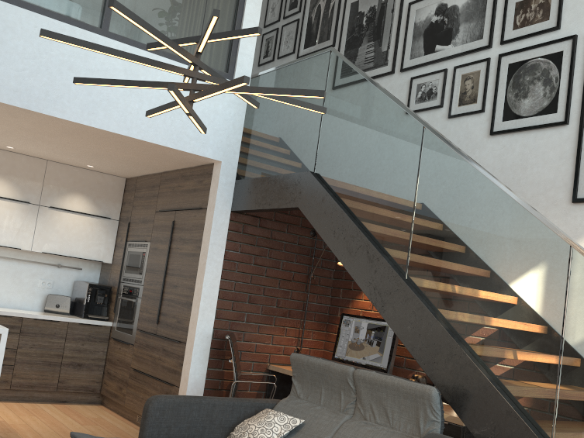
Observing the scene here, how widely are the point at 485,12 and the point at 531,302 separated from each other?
9.83 feet

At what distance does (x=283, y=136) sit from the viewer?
5.46 m

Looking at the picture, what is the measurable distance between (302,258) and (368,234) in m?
1.89

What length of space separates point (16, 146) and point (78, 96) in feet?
5.57

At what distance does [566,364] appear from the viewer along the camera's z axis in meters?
3.18

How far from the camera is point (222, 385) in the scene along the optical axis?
575 centimetres

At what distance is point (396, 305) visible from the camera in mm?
4055

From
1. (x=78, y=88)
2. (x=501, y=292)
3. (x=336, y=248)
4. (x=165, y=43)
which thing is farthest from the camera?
(x=78, y=88)

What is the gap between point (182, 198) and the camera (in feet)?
20.6

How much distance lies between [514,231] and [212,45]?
3.28 meters

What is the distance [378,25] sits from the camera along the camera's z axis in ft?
21.6

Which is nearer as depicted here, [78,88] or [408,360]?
[78,88]

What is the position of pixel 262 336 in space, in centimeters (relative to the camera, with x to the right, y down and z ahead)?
(-26, 102, 600)

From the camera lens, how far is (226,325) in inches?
228

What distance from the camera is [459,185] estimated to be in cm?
390

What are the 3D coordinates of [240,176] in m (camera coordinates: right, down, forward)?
(-0.45, -0.37, 5.90)

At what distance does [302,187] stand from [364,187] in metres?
0.64

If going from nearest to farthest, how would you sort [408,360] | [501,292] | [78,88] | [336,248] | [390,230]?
[501,292]
[390,230]
[336,248]
[78,88]
[408,360]

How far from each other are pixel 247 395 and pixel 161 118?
2.46m

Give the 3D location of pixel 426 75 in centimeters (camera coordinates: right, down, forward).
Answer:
(115, -123, 594)

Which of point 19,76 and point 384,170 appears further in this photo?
point 19,76

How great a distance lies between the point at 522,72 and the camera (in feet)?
16.8

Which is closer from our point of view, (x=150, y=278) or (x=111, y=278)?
(x=150, y=278)
